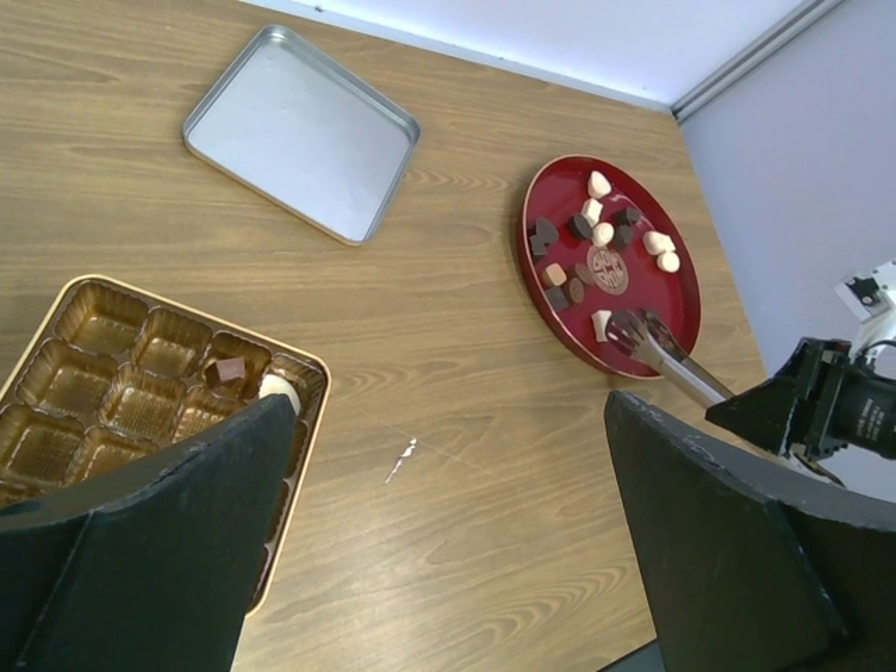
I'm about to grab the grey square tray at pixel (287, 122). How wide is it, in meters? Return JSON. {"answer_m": 0.188}
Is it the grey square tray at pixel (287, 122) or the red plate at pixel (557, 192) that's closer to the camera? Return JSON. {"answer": "grey square tray"}
